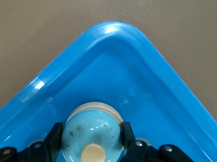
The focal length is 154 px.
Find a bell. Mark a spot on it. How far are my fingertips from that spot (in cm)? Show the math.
Where the fingertips would meet: at (92, 128), depth ≈ 16.4 cm
Bell: at (90, 136), depth ≈ 12.3 cm
Forward = object depth - fingertip depth = 12.3 - 16.4 = -4.1 cm
Right of the fingertips ≈ 0.1 cm
Down from the fingertips ≈ -0.8 cm
Straight-line distance = √(forward² + right² + down²) = √((-4.1)² + 0.1² + (-0.8)²) = 4.2 cm
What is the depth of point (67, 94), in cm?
16.5
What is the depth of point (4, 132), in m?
0.14
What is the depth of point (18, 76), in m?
0.17
